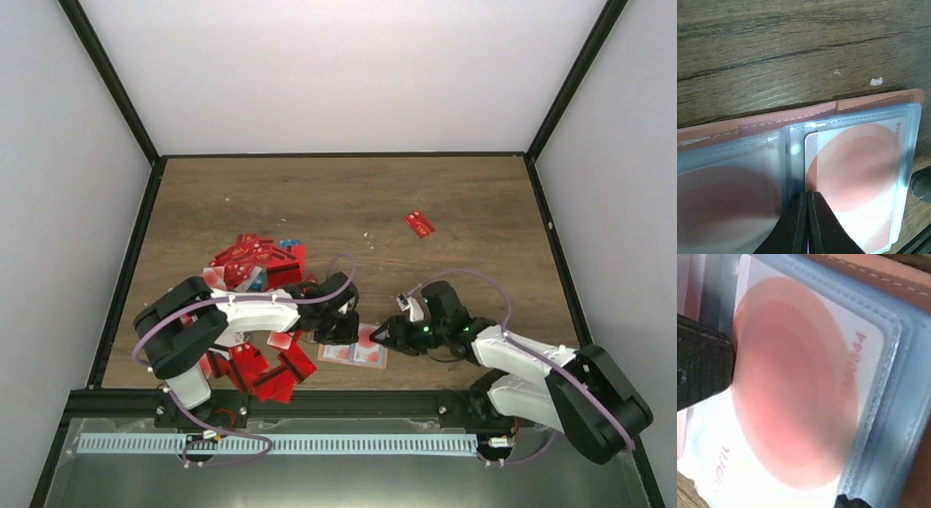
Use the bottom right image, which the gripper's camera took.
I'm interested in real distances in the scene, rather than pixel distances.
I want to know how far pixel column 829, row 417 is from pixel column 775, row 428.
2.1 centimetres.

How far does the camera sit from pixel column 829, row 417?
11.0 centimetres.

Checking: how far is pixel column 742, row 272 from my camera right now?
12.3 centimetres.

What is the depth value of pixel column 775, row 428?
12.5 centimetres.

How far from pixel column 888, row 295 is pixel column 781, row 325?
2.9 centimetres.

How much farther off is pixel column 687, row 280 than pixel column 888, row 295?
4.0 centimetres.

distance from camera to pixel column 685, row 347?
12.3 centimetres.

